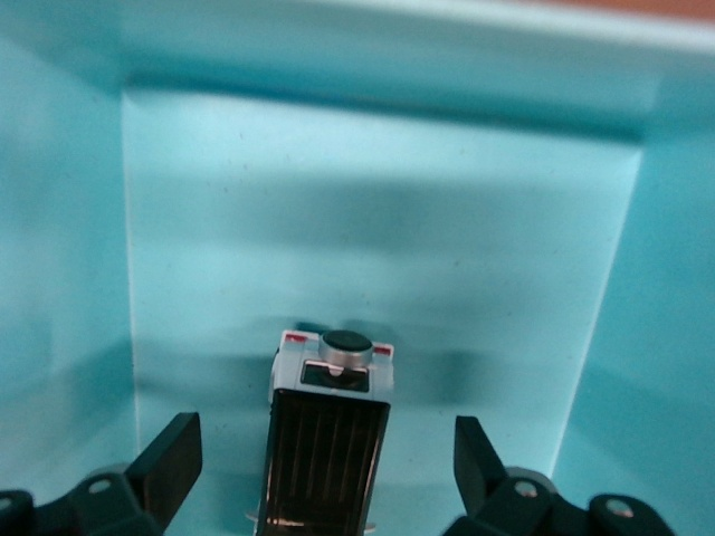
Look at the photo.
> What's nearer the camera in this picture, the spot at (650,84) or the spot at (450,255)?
It looks like the spot at (650,84) is nearer.
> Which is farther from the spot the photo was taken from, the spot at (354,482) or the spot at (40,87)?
I think the spot at (354,482).
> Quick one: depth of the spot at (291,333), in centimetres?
Roughly 18.8 centimetres.
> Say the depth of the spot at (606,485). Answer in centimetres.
It's about 19.3 centimetres away.
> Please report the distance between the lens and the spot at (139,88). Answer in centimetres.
Around 16.8 centimetres.
